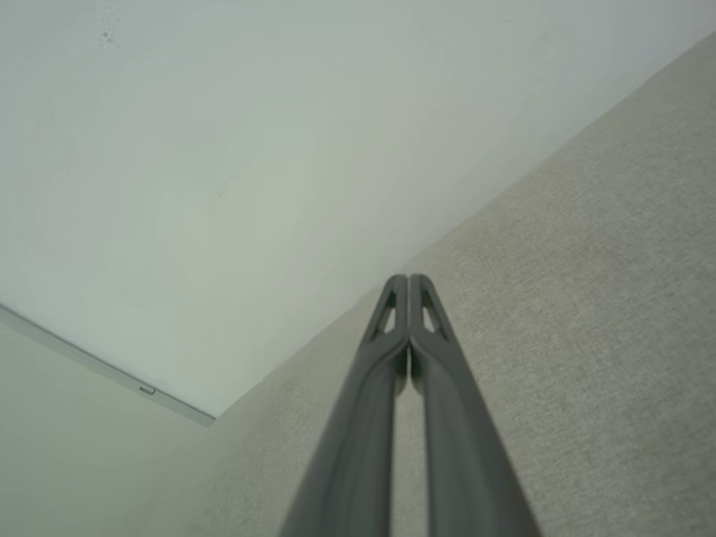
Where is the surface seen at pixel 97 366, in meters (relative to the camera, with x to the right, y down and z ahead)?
(-0.693, 0.262, 1.047)

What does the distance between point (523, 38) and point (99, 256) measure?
894mm

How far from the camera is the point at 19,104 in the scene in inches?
25.95

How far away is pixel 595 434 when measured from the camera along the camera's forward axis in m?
0.163

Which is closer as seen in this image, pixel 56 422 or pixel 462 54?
pixel 462 54

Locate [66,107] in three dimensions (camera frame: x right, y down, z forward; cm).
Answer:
(-48.7, -27.1, 65.0)

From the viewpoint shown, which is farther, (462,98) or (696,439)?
(462,98)

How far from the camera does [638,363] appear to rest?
16.6cm

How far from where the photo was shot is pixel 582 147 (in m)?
0.335

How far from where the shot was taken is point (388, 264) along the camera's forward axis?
0.719 metres

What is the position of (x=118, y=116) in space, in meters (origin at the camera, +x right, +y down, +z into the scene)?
(-0.397, -0.254, 0.645)

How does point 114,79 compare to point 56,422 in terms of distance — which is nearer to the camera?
point 114,79

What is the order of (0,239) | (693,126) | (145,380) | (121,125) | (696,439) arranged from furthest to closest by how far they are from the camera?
(145,380) → (0,239) → (121,125) → (693,126) → (696,439)

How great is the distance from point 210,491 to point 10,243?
72.9cm

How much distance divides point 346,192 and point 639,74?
49.3cm

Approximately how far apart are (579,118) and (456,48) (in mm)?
221

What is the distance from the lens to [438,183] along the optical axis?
618 millimetres

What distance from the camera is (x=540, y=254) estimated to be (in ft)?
0.893

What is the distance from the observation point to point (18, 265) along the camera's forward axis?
86.6 centimetres

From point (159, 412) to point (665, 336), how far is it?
4.072 feet

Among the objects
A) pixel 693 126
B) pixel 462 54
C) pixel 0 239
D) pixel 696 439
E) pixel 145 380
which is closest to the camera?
pixel 696 439

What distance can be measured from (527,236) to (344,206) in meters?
0.413

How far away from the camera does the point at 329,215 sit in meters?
0.682
